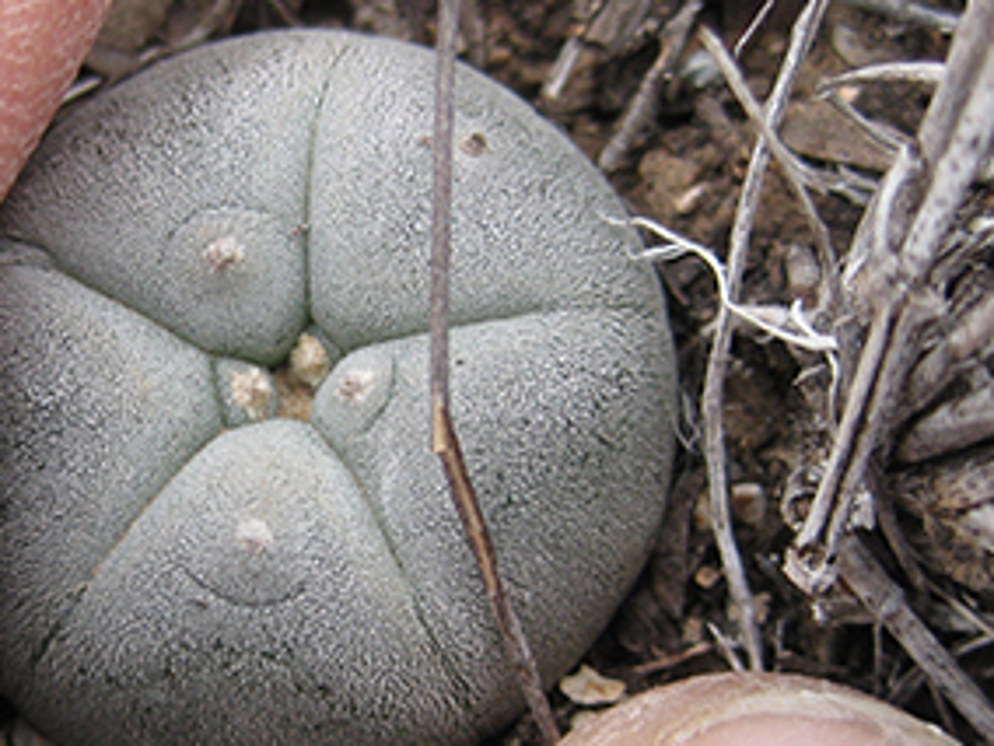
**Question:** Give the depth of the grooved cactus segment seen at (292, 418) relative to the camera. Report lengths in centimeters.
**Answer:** 7.2 cm, roughly.

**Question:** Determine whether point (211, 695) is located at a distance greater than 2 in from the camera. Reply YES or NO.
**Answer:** YES.

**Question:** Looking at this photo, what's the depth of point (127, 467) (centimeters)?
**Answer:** 7.0 cm, roughly.

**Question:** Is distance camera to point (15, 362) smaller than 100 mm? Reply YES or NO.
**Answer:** YES.

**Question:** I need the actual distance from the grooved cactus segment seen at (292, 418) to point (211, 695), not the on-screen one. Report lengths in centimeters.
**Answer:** Around 1.0 cm.

